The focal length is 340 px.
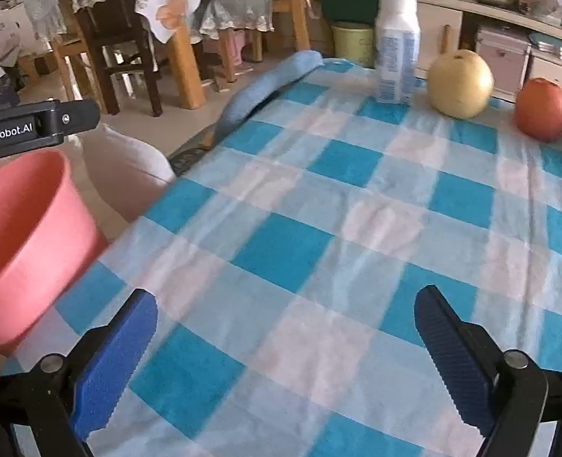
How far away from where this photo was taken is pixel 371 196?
0.270m

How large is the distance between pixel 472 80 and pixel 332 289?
0.898ft

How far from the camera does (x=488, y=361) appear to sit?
6.8cm

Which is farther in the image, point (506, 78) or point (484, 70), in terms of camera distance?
point (506, 78)

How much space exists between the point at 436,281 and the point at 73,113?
0.246 meters

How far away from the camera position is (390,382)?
16.9 cm

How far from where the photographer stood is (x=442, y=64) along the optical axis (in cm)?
31.3

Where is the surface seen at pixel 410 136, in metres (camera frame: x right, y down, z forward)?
(0.136, -0.095, 0.323)

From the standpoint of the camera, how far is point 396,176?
28.3 cm

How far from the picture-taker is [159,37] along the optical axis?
43.21 inches

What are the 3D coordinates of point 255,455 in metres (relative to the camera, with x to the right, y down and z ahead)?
(-0.014, 0.122, 0.149)

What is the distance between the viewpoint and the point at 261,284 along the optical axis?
0.736ft

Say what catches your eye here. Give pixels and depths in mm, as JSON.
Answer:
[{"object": "apple", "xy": [539, 109], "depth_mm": 275}, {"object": "white bottle", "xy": [397, 54], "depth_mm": 320}, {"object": "tablecloth", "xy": [340, 220], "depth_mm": 256}]

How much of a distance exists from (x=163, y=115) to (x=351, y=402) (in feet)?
4.795

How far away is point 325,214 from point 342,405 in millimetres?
146

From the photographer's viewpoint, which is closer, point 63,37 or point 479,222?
point 479,222

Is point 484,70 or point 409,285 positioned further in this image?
point 484,70

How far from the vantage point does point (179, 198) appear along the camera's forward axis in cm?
29.3
